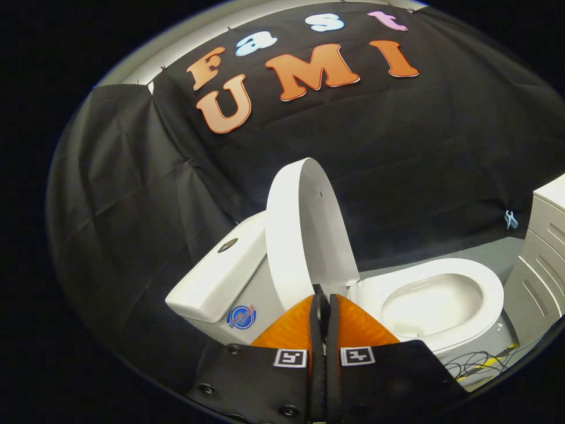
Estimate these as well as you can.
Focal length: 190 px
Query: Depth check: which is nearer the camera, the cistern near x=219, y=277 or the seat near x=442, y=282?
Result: That would be the cistern.
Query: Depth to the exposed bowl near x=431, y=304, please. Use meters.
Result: It's 0.372 m away.
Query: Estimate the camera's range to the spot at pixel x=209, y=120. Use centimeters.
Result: 98.0 cm.
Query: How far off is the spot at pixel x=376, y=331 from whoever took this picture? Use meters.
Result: Estimated at 0.074 m.
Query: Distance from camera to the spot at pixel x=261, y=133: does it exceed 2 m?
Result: Nope.
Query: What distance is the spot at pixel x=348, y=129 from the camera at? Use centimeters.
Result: It's about 80.3 cm away.
